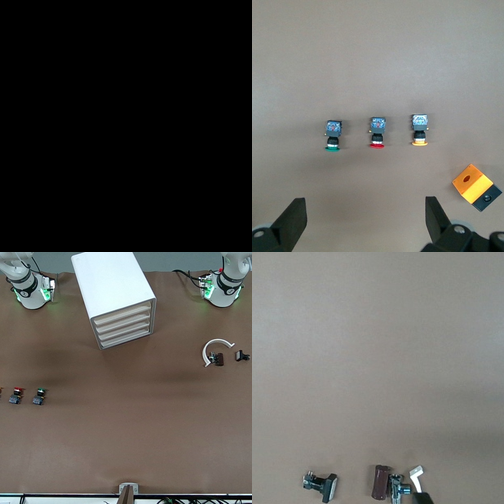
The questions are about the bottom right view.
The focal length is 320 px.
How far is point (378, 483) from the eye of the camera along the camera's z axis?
0.60 m

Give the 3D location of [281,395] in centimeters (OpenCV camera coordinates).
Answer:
(-19.1, 3.4, 60.8)

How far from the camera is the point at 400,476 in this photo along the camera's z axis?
2.019 feet

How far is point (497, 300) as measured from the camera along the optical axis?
1.980ft

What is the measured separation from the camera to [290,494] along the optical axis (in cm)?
62.3

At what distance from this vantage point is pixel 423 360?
609mm

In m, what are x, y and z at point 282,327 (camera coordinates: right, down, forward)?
(-0.185, -0.098, 0.598)

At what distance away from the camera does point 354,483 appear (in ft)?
2.05

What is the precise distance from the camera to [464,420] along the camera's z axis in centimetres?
61.9

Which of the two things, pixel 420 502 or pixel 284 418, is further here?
pixel 284 418

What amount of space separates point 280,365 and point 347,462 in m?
0.23

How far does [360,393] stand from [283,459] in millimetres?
207

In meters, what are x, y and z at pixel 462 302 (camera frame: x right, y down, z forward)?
(0.150, -0.137, 0.602)

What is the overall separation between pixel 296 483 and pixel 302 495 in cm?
2.8

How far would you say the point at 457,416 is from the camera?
2.029ft

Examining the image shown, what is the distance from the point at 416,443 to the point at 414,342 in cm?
19.2

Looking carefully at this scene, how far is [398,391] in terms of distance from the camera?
2.010 feet

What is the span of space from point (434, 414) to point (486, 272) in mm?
274

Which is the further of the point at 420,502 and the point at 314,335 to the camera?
the point at 314,335

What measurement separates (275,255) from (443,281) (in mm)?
316
